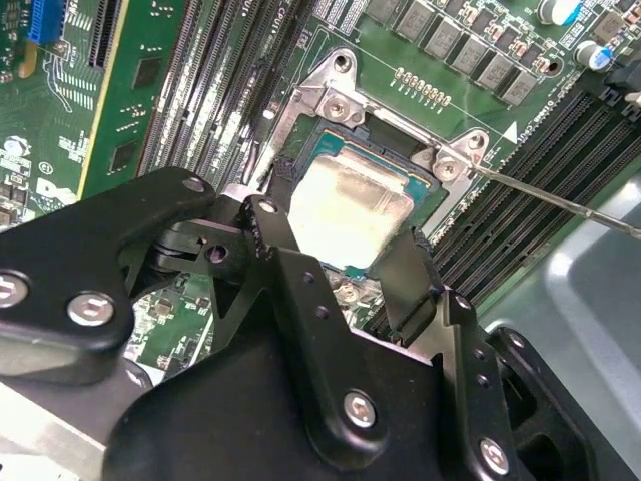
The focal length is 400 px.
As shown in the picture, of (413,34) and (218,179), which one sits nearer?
(413,34)

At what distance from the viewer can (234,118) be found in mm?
139

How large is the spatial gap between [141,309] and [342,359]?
6.18 inches

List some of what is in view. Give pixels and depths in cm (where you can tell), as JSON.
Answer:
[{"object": "cpu", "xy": [346, 214], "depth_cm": 15.4}, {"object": "thin wire locking lever", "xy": [561, 200]}]

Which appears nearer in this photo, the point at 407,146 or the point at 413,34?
the point at 413,34

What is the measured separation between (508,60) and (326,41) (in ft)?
0.189

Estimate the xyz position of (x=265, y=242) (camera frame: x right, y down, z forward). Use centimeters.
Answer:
(-1.3, 0.1, 9.8)

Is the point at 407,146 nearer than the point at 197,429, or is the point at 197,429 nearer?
the point at 197,429

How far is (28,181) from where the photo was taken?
15.7 centimetres

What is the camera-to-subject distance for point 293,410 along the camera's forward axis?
2.52 inches

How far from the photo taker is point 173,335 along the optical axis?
20.8 cm

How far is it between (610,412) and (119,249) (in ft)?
0.503

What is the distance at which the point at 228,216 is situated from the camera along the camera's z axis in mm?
111

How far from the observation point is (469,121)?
14.0cm

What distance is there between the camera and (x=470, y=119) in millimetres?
139

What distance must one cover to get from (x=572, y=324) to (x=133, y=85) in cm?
17.5

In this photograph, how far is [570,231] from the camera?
0.544ft

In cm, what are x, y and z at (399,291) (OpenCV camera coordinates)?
(2.7, 1.8, 13.5)
